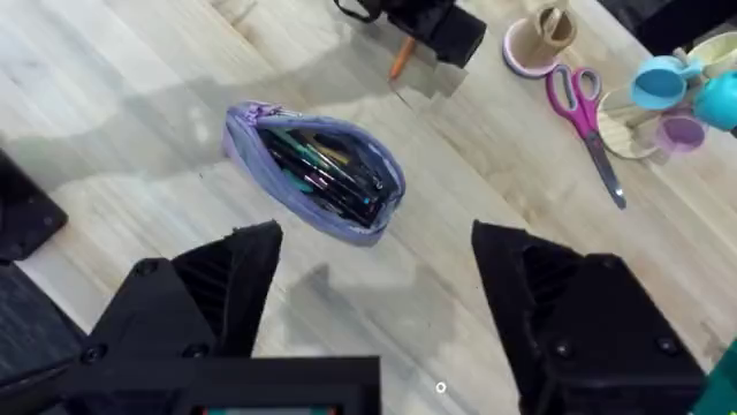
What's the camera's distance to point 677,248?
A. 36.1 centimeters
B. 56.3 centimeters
B
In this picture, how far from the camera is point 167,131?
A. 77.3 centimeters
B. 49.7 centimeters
B
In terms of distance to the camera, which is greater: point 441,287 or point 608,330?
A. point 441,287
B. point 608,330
A
